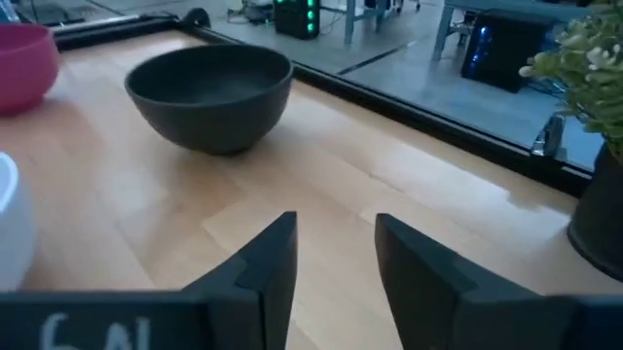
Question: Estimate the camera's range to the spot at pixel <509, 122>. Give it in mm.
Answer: Around 2057 mm.

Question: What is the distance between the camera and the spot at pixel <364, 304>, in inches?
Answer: It's roughly 7.5 in from the lens.

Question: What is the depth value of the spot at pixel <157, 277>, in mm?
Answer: I'd estimate 203 mm.

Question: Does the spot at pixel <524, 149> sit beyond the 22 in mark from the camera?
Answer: No

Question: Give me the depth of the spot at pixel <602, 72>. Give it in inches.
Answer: Roughly 6.0 in.

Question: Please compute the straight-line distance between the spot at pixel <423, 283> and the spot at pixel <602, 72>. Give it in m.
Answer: 0.158 m or so.

